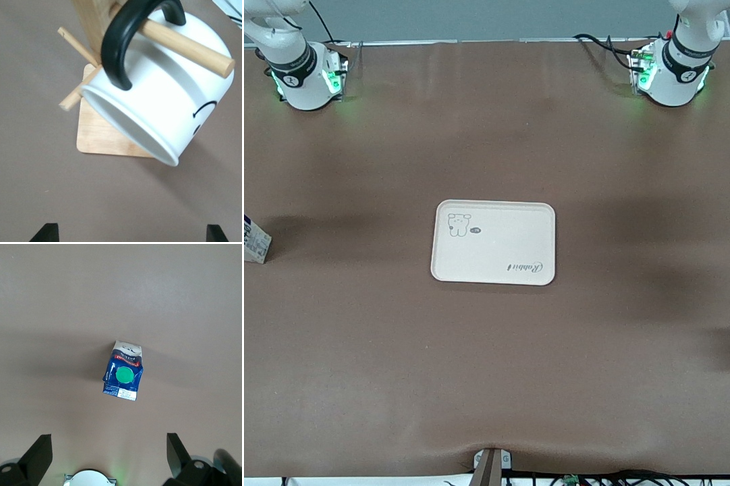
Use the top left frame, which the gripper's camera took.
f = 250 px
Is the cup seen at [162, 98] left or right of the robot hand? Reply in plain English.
The side of the gripper that the cup seen at [162, 98] is on is the right.
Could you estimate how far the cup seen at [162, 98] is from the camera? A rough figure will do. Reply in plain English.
The cup seen at [162, 98] is at a depth of 16 cm.
